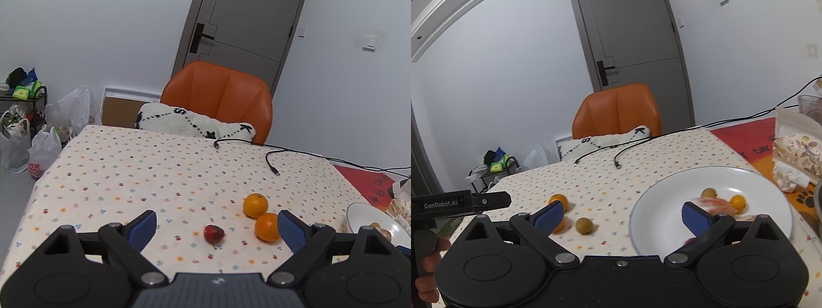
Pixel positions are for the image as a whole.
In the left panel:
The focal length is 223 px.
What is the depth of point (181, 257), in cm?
23.8
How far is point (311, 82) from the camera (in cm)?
142.2
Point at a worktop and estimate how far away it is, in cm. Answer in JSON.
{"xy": [136, 170], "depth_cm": 36.0}
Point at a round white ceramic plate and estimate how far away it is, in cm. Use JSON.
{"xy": [365, 215], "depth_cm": 38.9}
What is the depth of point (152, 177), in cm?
35.8
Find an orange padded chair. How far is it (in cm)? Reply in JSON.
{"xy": [220, 96], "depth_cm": 96.6}
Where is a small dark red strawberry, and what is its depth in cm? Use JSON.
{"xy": [213, 234], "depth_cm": 26.2}
